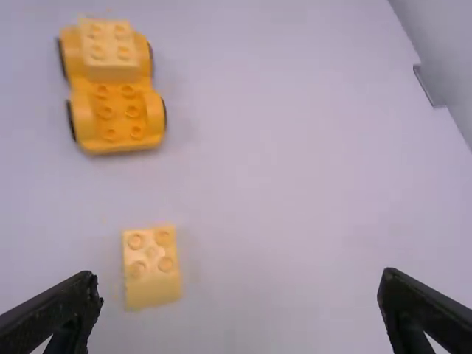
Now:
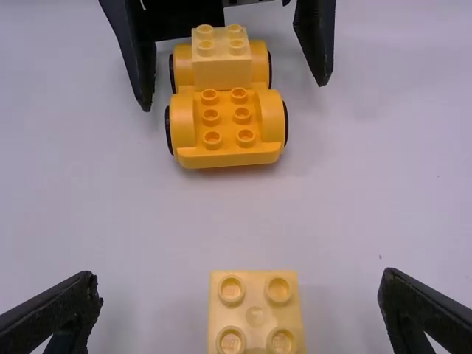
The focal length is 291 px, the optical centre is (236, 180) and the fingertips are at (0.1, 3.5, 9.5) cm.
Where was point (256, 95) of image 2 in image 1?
[141, 94]
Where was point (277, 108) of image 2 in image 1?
[158, 107]
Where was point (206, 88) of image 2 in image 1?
[98, 82]
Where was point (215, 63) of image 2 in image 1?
[106, 67]
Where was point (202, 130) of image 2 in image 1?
[100, 126]
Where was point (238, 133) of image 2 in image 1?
[130, 129]
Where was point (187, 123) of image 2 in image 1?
[88, 120]
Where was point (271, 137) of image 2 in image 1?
[154, 131]
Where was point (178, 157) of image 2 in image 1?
[83, 147]
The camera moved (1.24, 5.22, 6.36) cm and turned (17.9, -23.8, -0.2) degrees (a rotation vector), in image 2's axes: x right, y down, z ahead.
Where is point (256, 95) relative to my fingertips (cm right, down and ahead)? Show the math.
In image 1: (141, 94)
Lens distortion: small
Without the rotation = (141, 94) rotated by (-17.9, 23.8, 0.2) degrees = (267, 190)
Parallax in y = 190 − 95 = 95 px
Pixels from centre = 190 − 180 = 10 px
Depth = (focal length × move down − pixels from centre × move ahead) ÷ parallax = (291 × 5.22 − 10 × 6.36) ÷ 95 = (1519.02 − 63.6) ÷ 95 = 1455.42 ÷ 95 = 15.3 cm
Right of the camera = (x − centre x) × depth ÷ focal length = (256 − 236) × 15.3 ÷ 291 = 1.1 cm
Down from the camera = (y − centre y) × depth ÷ focal length = (95 − 180) × 15.3 ÷ 291 = -4.5 cm
Offset = (right, down, depth) − fingertips = (1.1, -4.5, 15.3) − (0.1, 3.5, 9.5) = (1.0, -8.0, 5.8) cm
Is that point where the fingertips would close? no
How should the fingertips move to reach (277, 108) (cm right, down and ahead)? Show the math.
In image 1: (158, 107)
Lens distortion: small
Without the rotation = (158, 107) rotated by (-17.9, 23.8, 0.2) degrees = (283, 201)
Parallax in y = 201 − 108 = 93 px
Pixels from centre = 201 − 180 = 21 px
Depth = (focal length × move down − pixels from centre × move ahead) ÷ parallax = (291 × 5.22 − 21 × 6.36) ÷ 93 = (1519.02 − 133.56) ÷ 93 = 1385.46 ÷ 93 = 14.9 cm
Right of the camera = (x − centre x) × depth ÷ focal length = (277 − 236) × 14.9 ÷ 291 = 2.1 cm
Down from the camera = (y − centre y) × depth ÷ focal length = (108 − 180) × 14.9 ÷ 291 = -3.7 cm
Offset = (right, down, depth) − fingertips = (2.1, -3.7, 14.9) − (0.1, 3.5, 9.5) = (2.0, -7.2, 5.4) cm
Is that point where the fingertips would close? no
